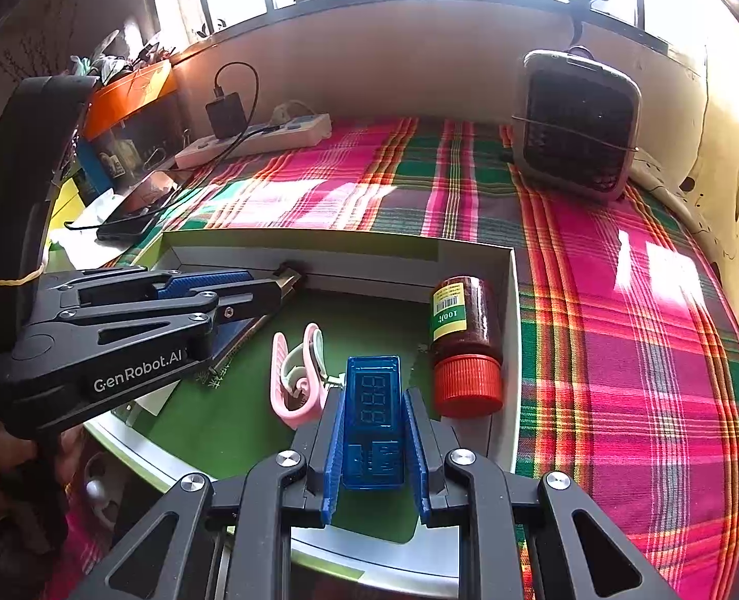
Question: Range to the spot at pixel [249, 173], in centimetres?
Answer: 33.6 centimetres

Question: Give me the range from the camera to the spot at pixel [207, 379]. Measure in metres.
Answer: 0.152 metres

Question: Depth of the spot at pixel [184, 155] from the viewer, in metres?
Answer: 0.404 metres

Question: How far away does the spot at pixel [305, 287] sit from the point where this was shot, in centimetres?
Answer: 18.9 centimetres

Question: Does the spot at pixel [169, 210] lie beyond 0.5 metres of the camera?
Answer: No

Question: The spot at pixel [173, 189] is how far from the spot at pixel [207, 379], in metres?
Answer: 0.314 metres

